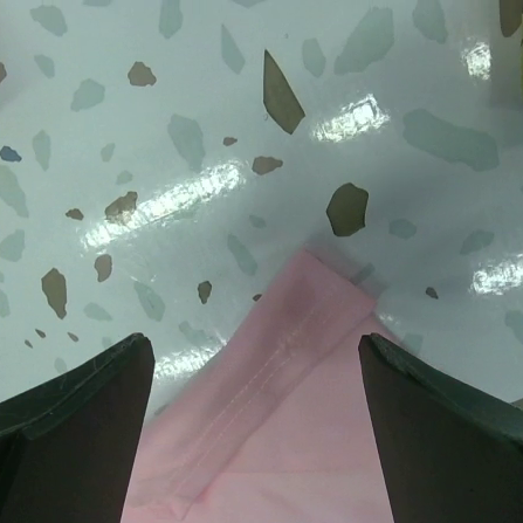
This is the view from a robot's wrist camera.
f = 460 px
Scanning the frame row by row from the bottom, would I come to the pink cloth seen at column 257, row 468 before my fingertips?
Yes.

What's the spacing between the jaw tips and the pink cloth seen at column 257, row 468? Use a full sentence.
The separation between the fingertips and the pink cloth seen at column 257, row 468 measures 0.095 meters.

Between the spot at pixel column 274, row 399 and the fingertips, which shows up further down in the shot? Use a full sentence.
In the shot, the spot at pixel column 274, row 399 appears further down.

